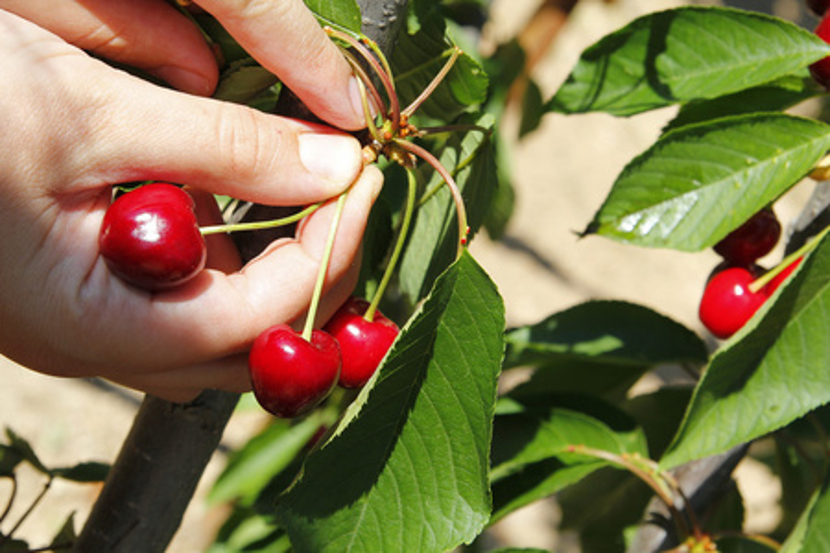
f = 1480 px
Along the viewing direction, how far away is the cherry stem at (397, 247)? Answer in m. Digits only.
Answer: 0.313
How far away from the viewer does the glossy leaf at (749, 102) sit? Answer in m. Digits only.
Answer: 0.379
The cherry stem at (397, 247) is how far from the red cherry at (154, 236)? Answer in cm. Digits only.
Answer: 5.4
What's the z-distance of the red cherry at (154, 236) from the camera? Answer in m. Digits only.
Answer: 0.285
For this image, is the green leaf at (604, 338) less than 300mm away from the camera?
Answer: no
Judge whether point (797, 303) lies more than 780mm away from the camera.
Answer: no
